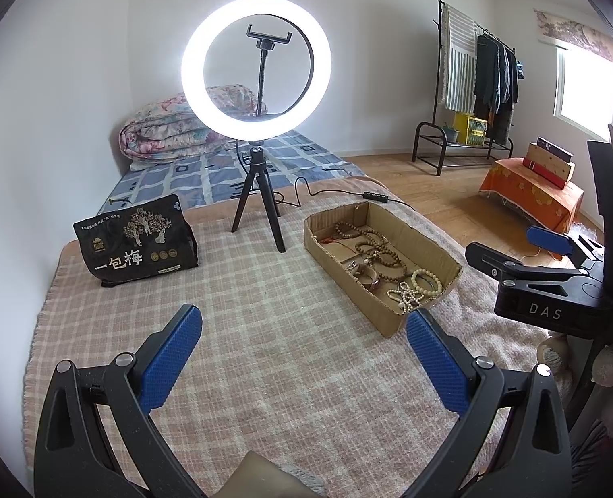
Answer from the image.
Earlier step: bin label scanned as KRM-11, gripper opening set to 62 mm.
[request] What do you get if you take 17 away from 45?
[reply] Taking 17 away from 45 leaves 28.
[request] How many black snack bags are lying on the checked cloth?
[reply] One
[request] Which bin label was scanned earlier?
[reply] KRM-11
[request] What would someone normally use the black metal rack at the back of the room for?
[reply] Hanging clothes
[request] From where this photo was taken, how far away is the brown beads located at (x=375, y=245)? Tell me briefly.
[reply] That's 463 mm.
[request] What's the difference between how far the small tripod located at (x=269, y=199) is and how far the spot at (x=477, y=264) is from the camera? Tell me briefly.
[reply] Estimated 317 mm.
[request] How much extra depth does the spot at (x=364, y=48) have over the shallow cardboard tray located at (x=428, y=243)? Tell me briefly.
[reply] Estimated 983 mm.
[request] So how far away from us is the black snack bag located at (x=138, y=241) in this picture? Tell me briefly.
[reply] Maybe 380 mm.
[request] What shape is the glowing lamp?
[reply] A ring
